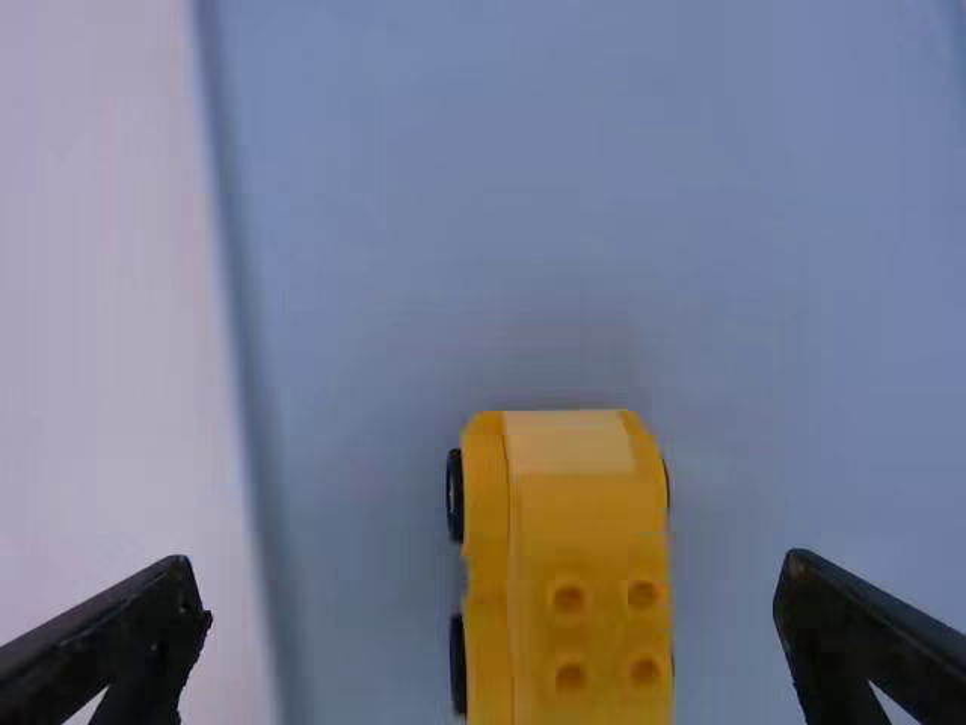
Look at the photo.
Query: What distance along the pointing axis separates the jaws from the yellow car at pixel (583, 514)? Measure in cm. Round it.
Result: 3
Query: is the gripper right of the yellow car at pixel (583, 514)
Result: no
